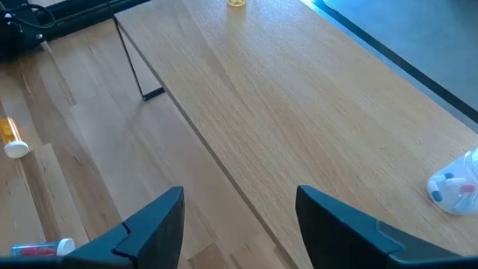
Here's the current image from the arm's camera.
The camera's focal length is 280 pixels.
To line up with the yellowish bottle located at (17, 148), the gripper must shift left.
The yellowish bottle located at (17, 148) lies at roughly 38.3 centimeters from the camera.
